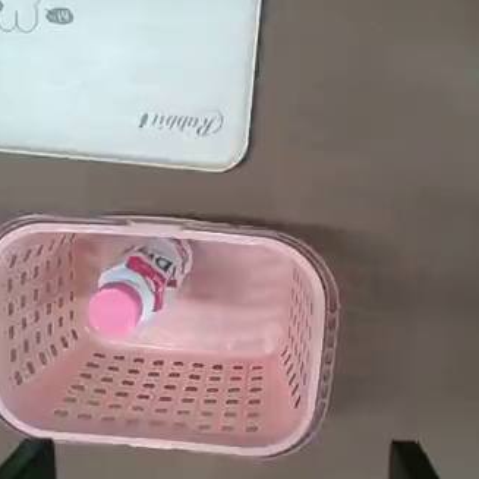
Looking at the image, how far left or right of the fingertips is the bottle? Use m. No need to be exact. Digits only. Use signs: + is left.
+0.09
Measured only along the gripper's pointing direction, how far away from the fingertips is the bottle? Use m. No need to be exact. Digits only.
0.29
